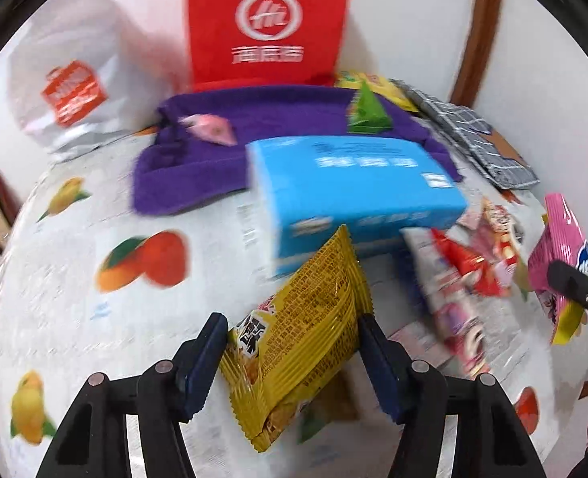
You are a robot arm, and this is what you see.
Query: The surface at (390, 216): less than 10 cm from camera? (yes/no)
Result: no
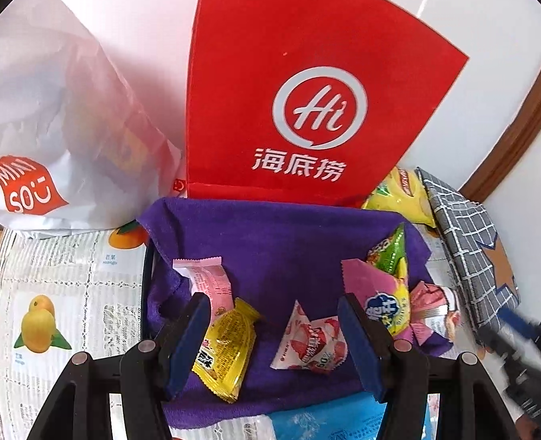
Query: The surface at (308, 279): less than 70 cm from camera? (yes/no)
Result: yes
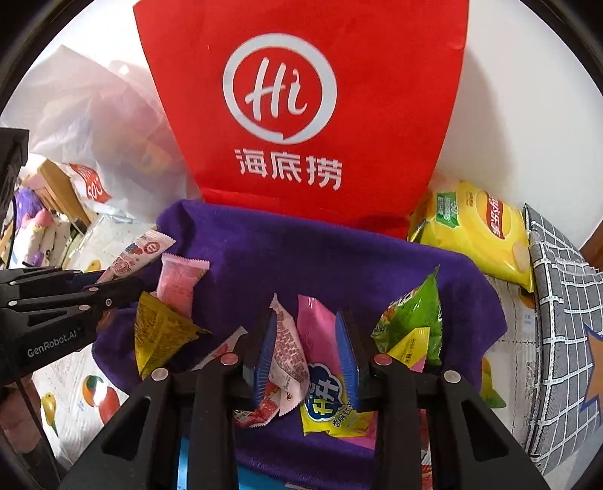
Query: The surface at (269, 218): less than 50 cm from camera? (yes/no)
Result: yes
